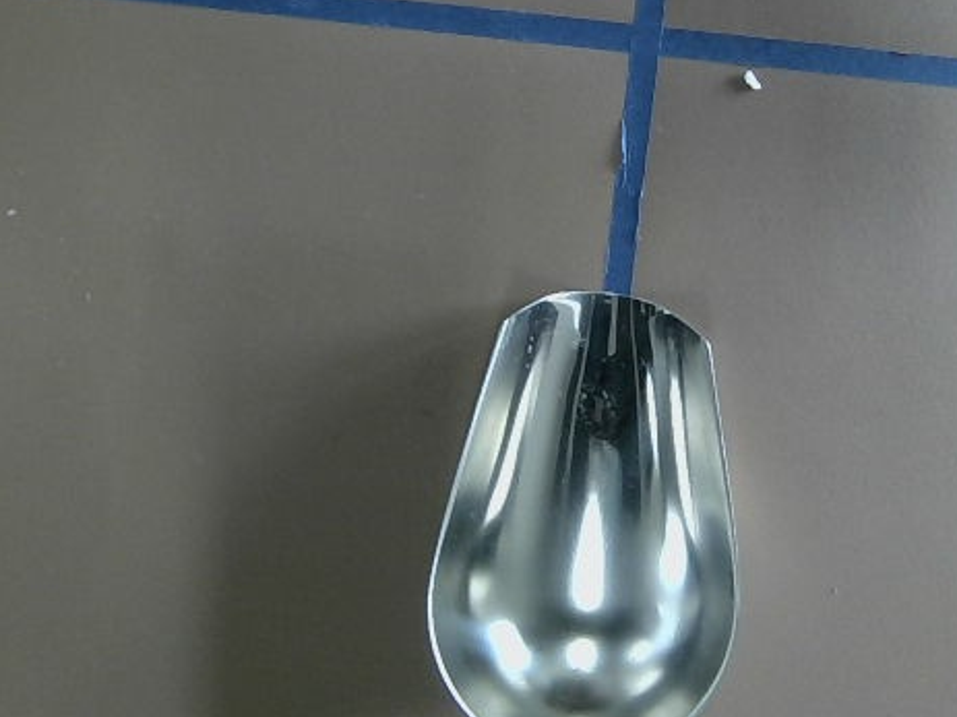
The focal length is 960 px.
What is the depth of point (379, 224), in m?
0.334
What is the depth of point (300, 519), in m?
0.338
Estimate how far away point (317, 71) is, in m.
0.332
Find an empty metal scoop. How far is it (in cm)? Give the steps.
Pixel: (583, 536)
Edges: (447, 508), (734, 549)
Size in the image = √((734 − 447)² + (549 − 508)²) = 290 px
Real size ≈ 9.7 cm
Depth = focal length × real size ÷ size in the image = 960 × 9.7 ÷ 290 = 32.1 cm
